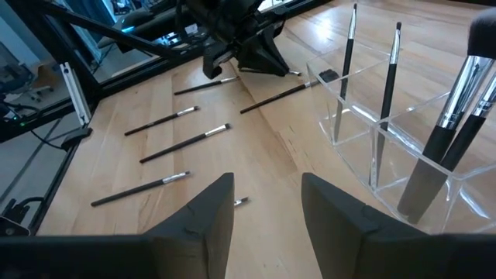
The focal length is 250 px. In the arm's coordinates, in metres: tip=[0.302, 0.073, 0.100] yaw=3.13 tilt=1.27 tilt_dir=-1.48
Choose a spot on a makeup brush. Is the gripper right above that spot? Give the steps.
Makeup brush: pixel (481, 49)
Where the gripper would land: below the image
Gap right in the image ≈ 0.135 m
Gap up in the image ≈ 0.080 m
Image right, in the arm's axes = (cos(yaw), sin(yaw)) = (cos(3.13), sin(3.13)) = (-1.000, 0.012)
Image up, in the arm's axes = (-sin(yaw), cos(yaw)) = (-0.012, -1.000)
Move = gap right * image right + gap up * image up = 0.135 * (-1.000, 0.012) + 0.080 * (-0.012, -1.000) = (-0.136, -0.078) m
Target = tip + move = (0.302, 0.073) + (-0.136, -0.078) = (0.166, -0.005) m
Distance to move = sqrt((-0.136)^2 + (-0.078)^2) = 0.157 m
Lined up (within 0.02 m)? 0.157 >= 0.02, so no
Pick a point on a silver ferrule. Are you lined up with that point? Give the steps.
Silver ferrule: pixel (476, 67)
Where the gripper would land: below the image
Gap right in the image ≈ 0.132 m
Gap up in the image ≈ 0.076 m
Image right, in the arm's axes = (cos(yaw), sin(yaw)) = (cos(3.13), sin(3.13)) = (-1.000, 0.012)
Image up, in the arm's axes = (-sin(yaw), cos(yaw)) = (-0.012, -1.000)
Move = gap right * image right + gap up * image up = 0.132 * (-1.000, 0.012) + 0.076 * (-0.012, -1.000) = (-0.133, -0.074) m
Target = tip + move = (0.302, 0.073) + (-0.133, -0.074) = (0.169, -0.001) m
Distance to move = sqrt((-0.133)^2 + (-0.074)^2) = 0.152 m
Lined up (within 0.02 m)? 0.152 >= 0.02, so no
